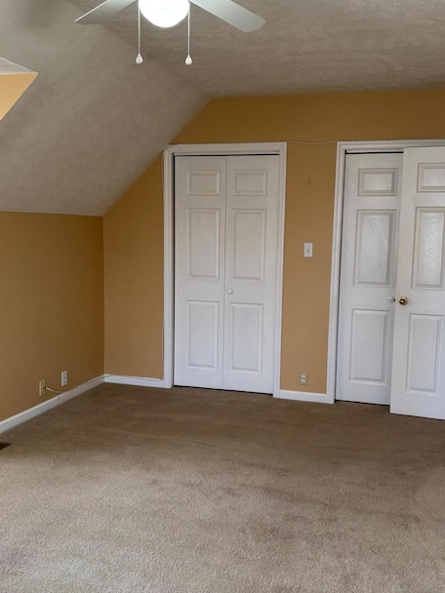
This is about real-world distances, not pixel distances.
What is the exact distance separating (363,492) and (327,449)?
64 centimetres

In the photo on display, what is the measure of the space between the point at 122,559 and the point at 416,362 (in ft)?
8.99

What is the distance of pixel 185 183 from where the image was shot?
197 inches

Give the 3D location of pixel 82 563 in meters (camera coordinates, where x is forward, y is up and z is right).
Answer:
(2.44, -1.11, -0.58)

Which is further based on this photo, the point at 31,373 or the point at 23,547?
the point at 31,373

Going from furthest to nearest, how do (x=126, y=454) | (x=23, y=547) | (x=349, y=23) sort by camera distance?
(x=126, y=454)
(x=349, y=23)
(x=23, y=547)

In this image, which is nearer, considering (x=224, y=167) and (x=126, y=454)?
(x=126, y=454)

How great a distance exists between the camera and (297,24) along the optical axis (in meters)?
3.09

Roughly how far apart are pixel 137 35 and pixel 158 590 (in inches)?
110

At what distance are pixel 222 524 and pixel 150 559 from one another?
16.6 inches

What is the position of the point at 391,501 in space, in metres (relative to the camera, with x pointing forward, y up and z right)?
(3.00, -1.07, 0.88)

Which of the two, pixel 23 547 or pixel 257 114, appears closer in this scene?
pixel 23 547

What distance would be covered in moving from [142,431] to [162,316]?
1311 millimetres

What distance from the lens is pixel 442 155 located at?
164 inches

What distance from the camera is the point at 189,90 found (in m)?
4.43

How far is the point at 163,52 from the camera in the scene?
11.8 feet

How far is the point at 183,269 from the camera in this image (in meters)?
5.08

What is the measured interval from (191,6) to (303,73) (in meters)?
1.35

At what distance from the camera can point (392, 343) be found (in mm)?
4589

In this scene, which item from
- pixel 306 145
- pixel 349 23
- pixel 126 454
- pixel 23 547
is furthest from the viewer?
pixel 306 145

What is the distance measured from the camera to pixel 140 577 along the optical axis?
234cm

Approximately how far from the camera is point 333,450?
12.2ft

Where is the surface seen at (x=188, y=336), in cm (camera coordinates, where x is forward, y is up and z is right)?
(513, -35, -29)
